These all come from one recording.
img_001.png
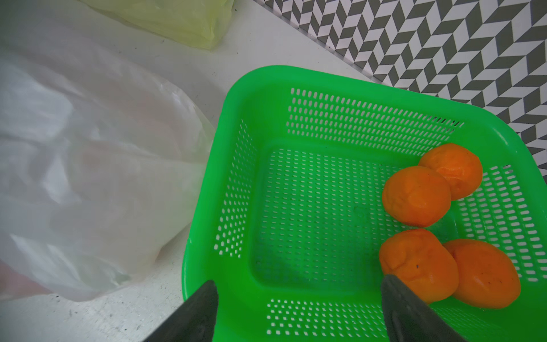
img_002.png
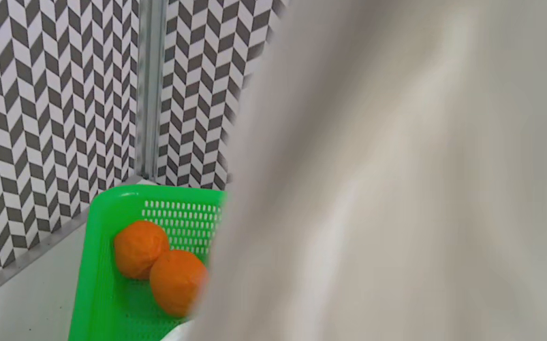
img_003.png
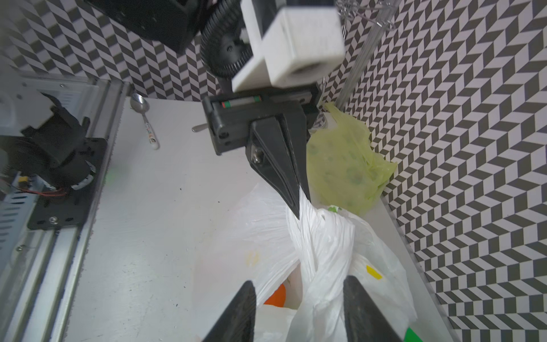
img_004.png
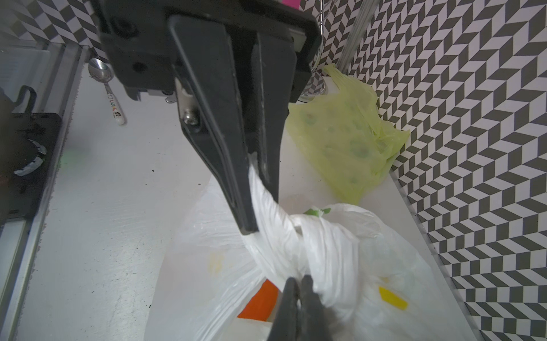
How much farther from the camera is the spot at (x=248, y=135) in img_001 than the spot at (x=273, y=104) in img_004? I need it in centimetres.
14.6
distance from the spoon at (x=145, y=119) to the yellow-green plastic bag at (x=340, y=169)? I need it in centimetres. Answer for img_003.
56.7
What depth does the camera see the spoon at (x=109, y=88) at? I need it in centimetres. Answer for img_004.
42.9
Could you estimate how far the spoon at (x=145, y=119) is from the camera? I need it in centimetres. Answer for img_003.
51.0
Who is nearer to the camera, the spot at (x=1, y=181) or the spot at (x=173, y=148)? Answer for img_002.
spot at (x=1, y=181)
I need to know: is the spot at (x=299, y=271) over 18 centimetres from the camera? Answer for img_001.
yes
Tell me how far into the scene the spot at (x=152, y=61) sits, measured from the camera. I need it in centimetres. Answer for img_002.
78.1
